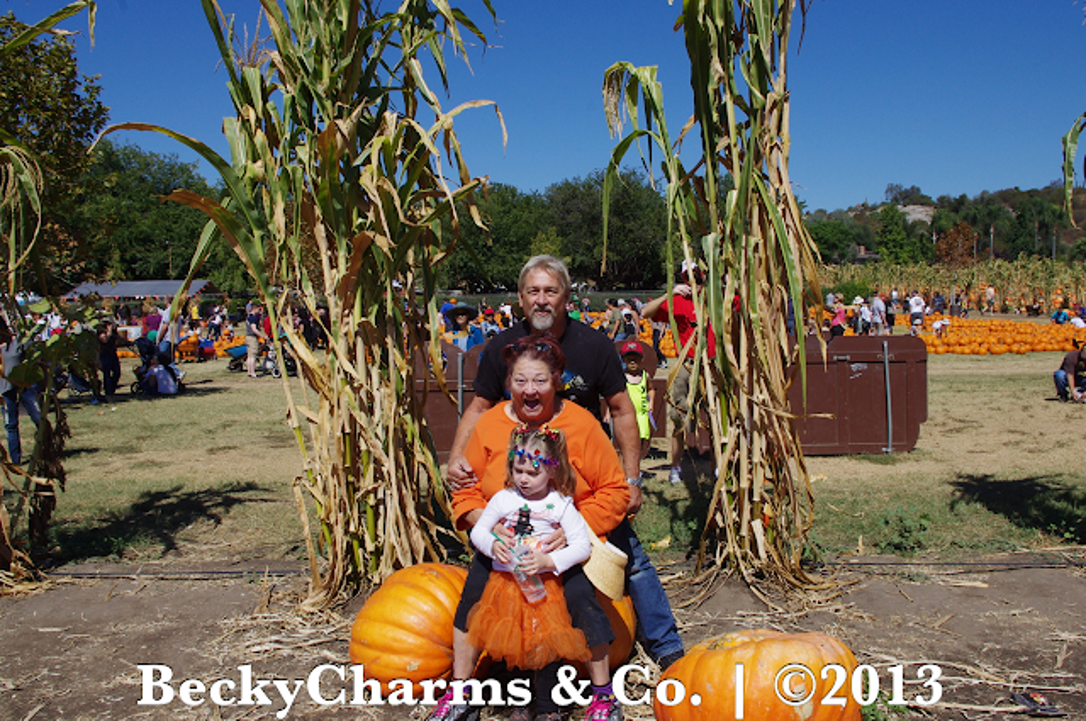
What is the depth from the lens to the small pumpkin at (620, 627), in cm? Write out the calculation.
Edges: (609, 598), (581, 678)
Actual size across the view ≈ 33.6 cm
Apparent size = √((609 − 581)² + (678 − 598)²) = 85 px
Focal length ≈ 780 px
Distance = focal length × actual size / apparent size = 780 × 33.6 / 85 = 308.3 cm
